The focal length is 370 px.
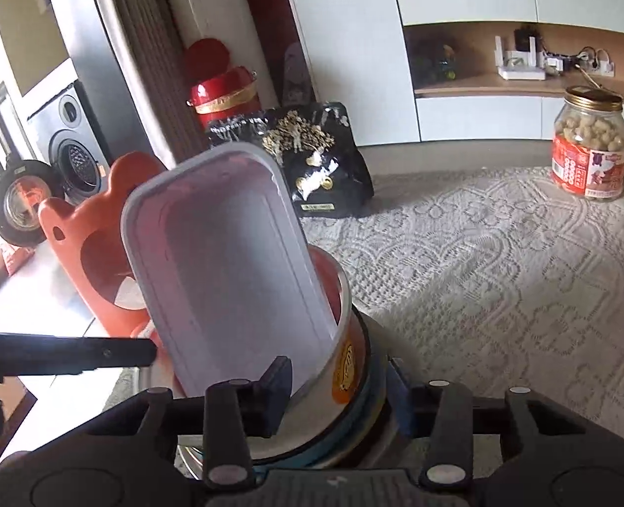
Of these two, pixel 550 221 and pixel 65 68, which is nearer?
pixel 550 221

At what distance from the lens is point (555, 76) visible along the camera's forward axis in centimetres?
136.2

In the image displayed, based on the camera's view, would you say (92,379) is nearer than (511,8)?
Yes

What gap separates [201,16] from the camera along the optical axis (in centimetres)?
133.7

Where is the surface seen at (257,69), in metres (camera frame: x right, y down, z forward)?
(-0.259, -0.848, 1.541)

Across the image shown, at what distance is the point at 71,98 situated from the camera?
1425 millimetres

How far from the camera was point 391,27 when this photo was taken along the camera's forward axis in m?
1.310

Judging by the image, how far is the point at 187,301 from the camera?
19.8 centimetres

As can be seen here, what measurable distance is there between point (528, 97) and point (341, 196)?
1361 mm

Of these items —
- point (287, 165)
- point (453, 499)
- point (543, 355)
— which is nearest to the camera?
point (453, 499)

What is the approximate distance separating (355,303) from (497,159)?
1.287 m

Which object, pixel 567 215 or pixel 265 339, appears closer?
pixel 265 339

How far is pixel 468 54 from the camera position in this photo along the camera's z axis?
1.509 m

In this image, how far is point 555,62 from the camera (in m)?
1.352

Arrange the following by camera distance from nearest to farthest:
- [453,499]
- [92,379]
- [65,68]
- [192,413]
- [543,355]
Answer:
[453,499] → [192,413] → [543,355] → [92,379] → [65,68]

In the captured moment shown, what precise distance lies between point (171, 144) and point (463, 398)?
157.8cm

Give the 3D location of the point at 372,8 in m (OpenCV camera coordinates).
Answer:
(0.231, -1.027, 1.279)

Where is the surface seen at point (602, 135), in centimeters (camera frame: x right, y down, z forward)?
(37.3, -16.3, 35.4)

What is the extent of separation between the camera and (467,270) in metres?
0.367

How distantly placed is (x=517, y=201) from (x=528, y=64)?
5.025 feet

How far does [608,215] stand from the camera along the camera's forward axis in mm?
369

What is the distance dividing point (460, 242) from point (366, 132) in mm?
1384

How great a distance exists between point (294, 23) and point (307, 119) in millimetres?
1425
